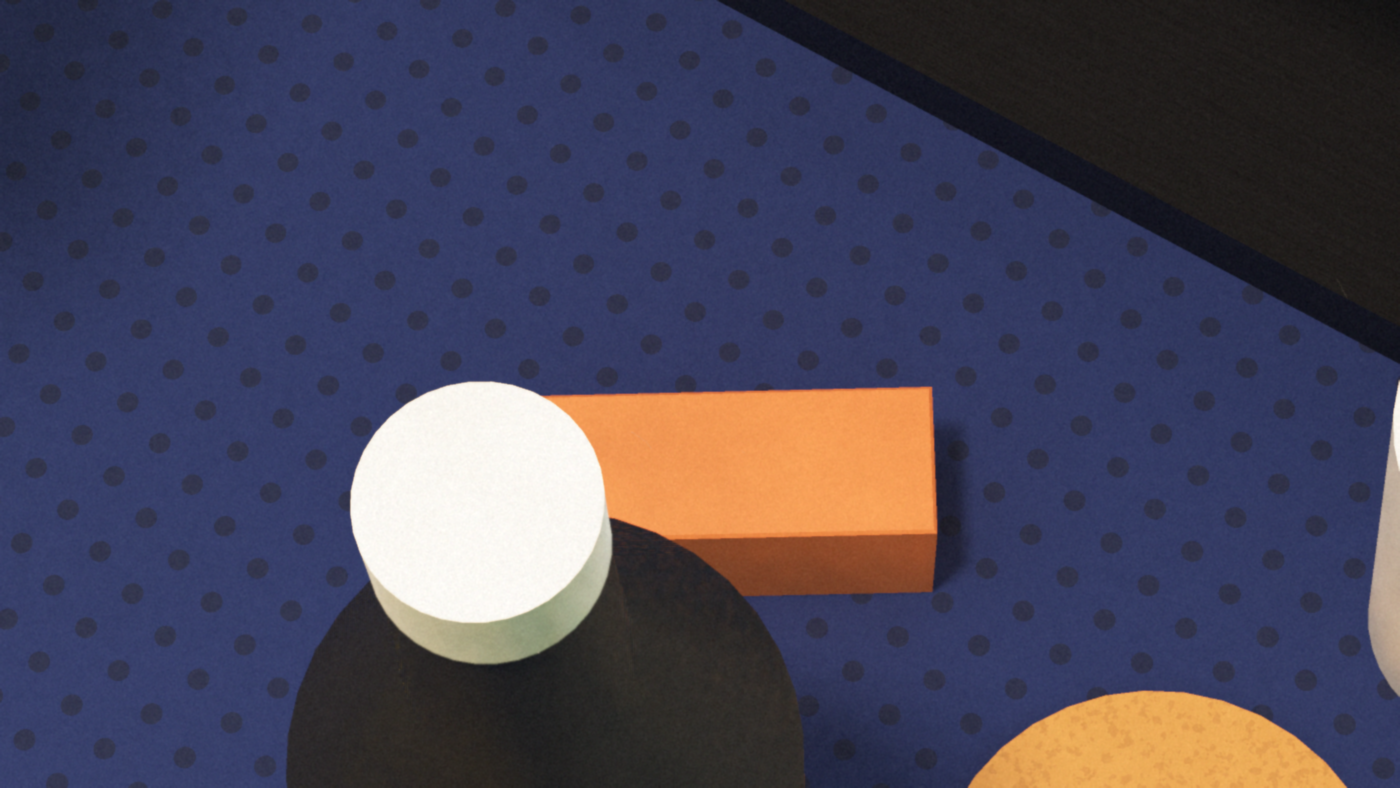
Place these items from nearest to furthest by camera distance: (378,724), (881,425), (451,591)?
1. (451,591)
2. (378,724)
3. (881,425)

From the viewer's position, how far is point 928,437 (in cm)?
73.0

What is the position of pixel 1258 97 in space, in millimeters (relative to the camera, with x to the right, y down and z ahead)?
(114, -60, 776)

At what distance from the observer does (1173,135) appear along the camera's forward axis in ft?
2.54

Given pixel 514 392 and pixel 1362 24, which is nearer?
pixel 514 392

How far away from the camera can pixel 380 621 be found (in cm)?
52.9

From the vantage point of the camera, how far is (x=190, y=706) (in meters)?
0.76

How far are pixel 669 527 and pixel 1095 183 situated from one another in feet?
0.40

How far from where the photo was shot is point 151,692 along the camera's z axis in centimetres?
75.7

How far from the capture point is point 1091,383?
2.538 ft

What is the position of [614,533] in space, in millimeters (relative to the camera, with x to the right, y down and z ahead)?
(-12, 20, 551)

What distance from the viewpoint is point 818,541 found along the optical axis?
728mm

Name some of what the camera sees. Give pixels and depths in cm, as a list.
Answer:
- block (776, 482): 72.8 cm

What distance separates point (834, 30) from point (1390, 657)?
17.2cm

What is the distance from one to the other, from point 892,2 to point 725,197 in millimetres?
53

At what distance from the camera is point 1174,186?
770 millimetres

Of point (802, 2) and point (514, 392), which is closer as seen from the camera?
point (514, 392)
